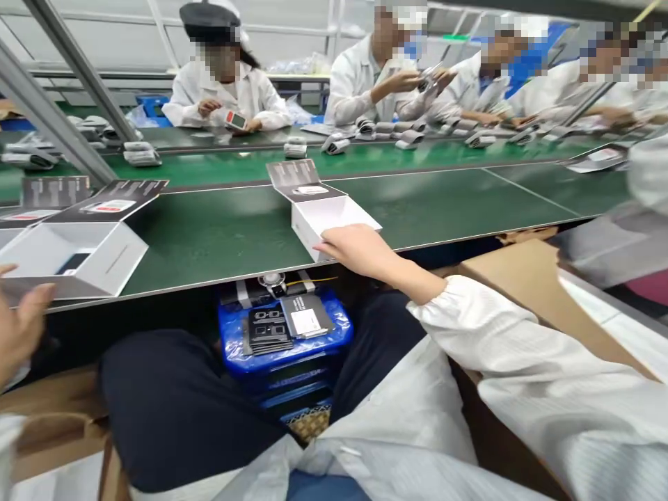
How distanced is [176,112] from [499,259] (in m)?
1.280

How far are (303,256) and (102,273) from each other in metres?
0.301

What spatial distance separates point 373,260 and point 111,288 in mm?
385

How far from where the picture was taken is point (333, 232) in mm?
335

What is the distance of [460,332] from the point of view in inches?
10.43

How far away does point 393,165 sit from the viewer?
1231 millimetres

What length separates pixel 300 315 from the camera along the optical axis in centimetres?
45.7

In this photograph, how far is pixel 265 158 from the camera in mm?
1185

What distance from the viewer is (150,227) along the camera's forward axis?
1.329 feet

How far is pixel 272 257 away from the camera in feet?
1.278

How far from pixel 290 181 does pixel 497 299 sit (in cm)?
45.9

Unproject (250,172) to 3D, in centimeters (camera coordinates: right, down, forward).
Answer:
(-40.1, -49.6, 98.3)

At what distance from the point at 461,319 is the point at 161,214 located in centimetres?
59.2

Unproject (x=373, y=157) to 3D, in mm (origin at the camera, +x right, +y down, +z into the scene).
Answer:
(225, -720, 1288)

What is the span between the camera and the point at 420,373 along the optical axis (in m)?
0.373

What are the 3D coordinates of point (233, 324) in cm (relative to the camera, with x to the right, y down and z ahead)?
(-23.1, 22.5, 47.5)

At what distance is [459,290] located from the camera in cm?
28.2
